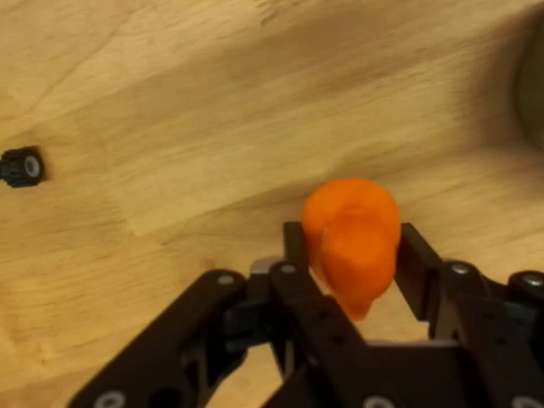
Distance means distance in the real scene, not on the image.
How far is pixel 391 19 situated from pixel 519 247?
0.479 feet

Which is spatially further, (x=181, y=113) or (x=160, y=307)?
(x=160, y=307)

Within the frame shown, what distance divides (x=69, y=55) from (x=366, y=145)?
0.16 meters

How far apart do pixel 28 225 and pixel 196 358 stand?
0.20 meters

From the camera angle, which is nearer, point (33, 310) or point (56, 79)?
point (56, 79)

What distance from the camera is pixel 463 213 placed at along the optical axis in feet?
0.76

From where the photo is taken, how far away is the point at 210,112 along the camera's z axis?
0.22 metres

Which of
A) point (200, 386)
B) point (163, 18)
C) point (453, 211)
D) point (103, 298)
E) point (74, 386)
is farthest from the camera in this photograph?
point (74, 386)

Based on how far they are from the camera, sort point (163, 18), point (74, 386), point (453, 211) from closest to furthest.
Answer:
point (163, 18), point (453, 211), point (74, 386)

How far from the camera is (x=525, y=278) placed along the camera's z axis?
0.12 metres

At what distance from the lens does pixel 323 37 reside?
202 millimetres

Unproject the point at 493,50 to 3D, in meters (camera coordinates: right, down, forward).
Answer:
(0.106, -0.073, 0.199)

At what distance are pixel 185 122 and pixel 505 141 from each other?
16.7 centimetres

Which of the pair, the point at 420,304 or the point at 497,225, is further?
the point at 497,225

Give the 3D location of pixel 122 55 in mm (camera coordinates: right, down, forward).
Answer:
(-76, -75, 211)

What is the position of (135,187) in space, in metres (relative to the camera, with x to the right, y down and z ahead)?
(-0.078, -0.009, 0.237)

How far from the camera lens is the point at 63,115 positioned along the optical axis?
0.22 m

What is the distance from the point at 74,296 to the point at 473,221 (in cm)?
24.7

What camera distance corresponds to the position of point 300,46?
204 mm

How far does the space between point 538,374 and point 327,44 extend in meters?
0.17

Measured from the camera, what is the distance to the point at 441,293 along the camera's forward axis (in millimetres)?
119

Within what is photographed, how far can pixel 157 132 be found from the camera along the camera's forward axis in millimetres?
224

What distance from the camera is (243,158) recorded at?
0.23m
